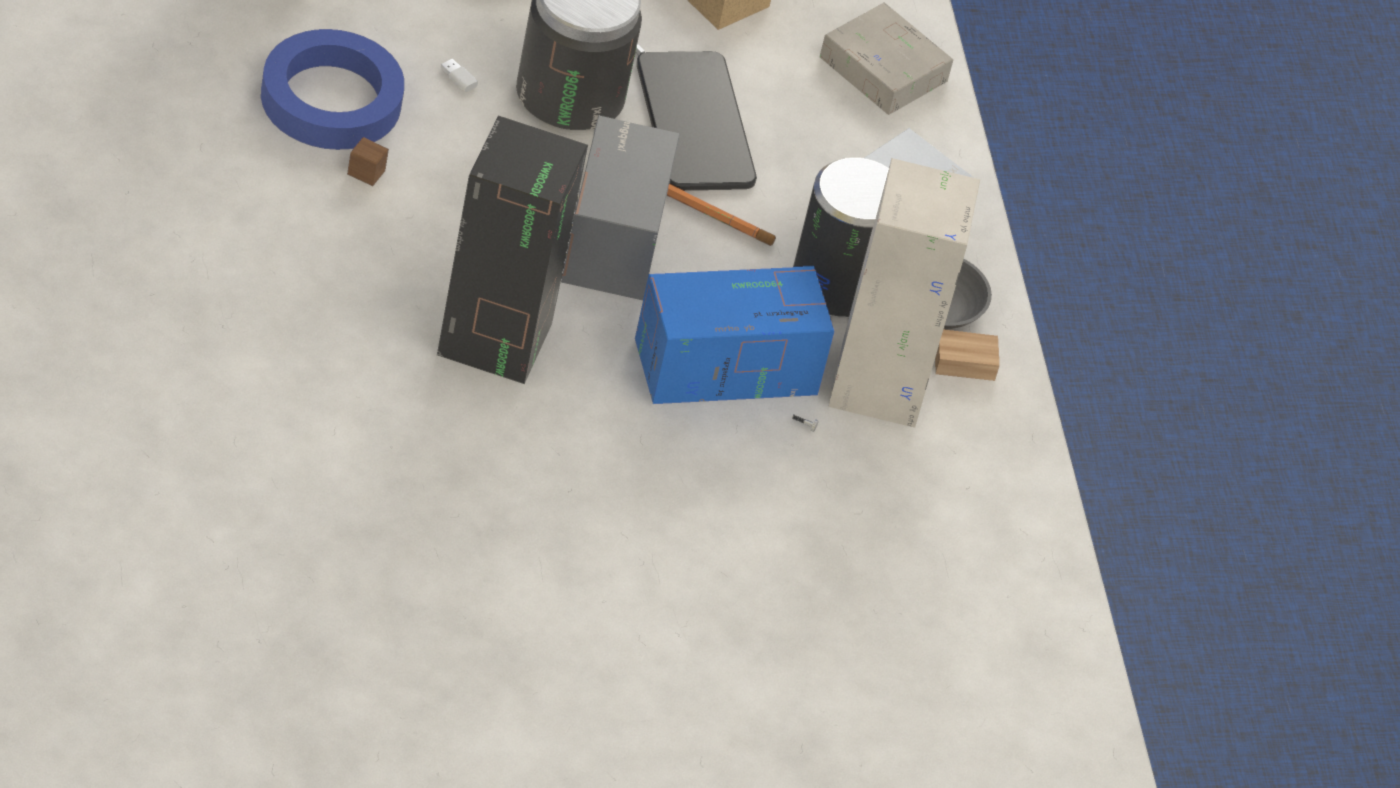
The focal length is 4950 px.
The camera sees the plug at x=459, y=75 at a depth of 3.96 meters.
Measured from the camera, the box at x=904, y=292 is 3.69 meters away.
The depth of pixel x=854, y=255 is 3.80 meters.
